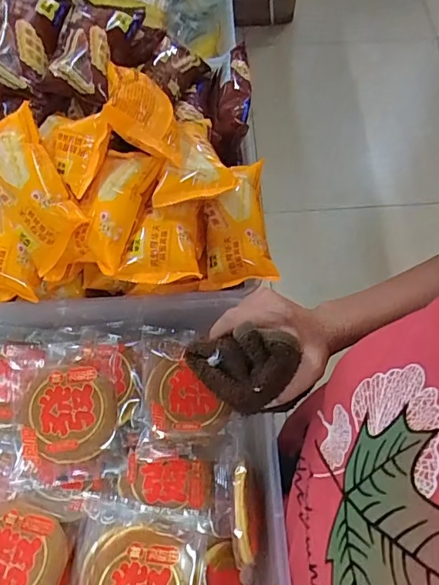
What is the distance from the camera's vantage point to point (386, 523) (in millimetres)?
243

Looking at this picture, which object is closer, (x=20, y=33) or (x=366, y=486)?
(x=366, y=486)

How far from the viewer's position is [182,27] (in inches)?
16.55

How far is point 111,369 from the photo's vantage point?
399 millimetres

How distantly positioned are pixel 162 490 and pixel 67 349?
0.460 ft

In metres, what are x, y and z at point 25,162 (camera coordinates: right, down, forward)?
(-0.140, -0.094, 0.339)

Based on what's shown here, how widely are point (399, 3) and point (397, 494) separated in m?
0.548

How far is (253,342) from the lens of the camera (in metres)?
0.308

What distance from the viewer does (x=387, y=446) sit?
10.13 inches

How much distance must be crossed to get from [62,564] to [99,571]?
3.4 centimetres

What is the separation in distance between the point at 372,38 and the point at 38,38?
424mm

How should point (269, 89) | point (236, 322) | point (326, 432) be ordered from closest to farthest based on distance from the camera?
point (326, 432)
point (236, 322)
point (269, 89)

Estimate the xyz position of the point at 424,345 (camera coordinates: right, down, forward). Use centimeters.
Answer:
(11.7, 3.1, 26.7)

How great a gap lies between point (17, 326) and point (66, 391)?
84 millimetres

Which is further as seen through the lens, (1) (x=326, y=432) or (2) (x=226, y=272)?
(2) (x=226, y=272)

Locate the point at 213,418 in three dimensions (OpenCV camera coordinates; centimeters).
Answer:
(-0.5, 10.5, 39.1)

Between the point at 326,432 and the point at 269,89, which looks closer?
the point at 326,432

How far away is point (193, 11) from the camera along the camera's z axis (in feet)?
1.264

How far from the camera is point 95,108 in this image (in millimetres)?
384

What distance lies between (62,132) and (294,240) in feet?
2.201

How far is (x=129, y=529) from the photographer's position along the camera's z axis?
34.2cm

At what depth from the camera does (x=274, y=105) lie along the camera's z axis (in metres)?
0.767

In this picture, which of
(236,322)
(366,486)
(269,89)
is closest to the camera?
(366,486)
